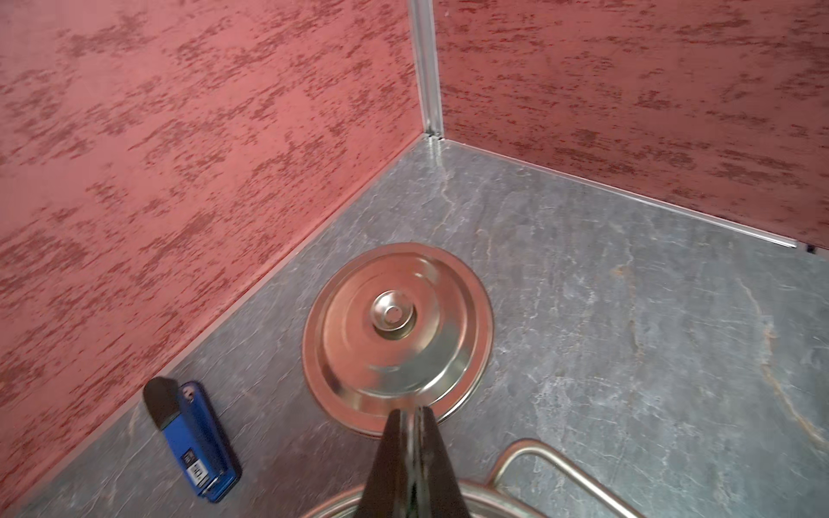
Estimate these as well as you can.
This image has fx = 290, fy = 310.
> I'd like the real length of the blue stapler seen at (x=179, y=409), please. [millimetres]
~148 mm.
